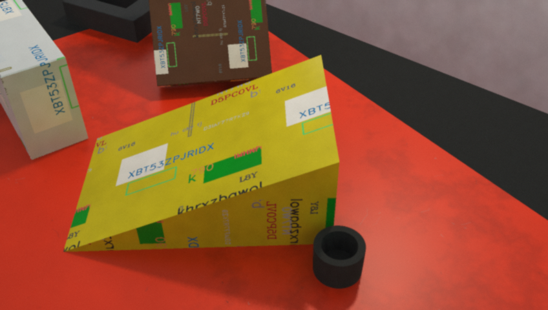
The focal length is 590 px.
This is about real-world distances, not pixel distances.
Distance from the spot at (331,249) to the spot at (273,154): 0.07 m
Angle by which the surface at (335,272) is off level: 89 deg
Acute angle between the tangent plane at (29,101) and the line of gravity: 0 deg
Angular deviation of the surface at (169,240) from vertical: 0 deg
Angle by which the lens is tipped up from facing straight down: 48 deg
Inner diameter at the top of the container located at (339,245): 0.02 m
